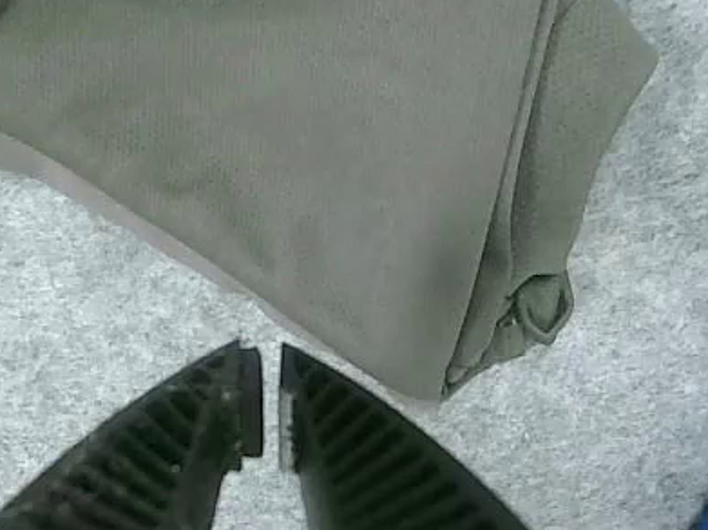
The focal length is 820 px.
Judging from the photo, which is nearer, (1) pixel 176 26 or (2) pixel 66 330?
(1) pixel 176 26

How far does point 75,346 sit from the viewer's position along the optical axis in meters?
0.215

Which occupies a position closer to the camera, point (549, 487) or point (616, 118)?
point (616, 118)

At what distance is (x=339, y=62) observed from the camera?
0.181 metres

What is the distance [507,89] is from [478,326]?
5.8 cm

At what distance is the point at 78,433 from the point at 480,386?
0.367ft

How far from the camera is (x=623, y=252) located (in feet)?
0.685

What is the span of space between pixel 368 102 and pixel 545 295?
65mm

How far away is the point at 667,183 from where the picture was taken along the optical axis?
20.1cm

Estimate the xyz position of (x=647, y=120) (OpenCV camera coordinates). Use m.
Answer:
(0.068, -0.034, 0.195)

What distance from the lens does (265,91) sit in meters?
0.183

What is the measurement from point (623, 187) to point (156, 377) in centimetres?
12.9

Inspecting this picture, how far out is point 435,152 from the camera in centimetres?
18.8

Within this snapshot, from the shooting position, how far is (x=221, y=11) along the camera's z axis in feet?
0.580

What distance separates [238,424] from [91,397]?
0.113 meters

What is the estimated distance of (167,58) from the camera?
18.0 cm

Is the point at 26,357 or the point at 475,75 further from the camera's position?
the point at 26,357

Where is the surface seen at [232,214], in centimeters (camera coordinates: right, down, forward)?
(-2.9, -1.2, 19.6)

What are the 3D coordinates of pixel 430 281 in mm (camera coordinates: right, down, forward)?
(18, 4, 201)

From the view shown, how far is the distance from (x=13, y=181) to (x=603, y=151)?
0.456 ft

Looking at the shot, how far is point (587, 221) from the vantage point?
0.205 m
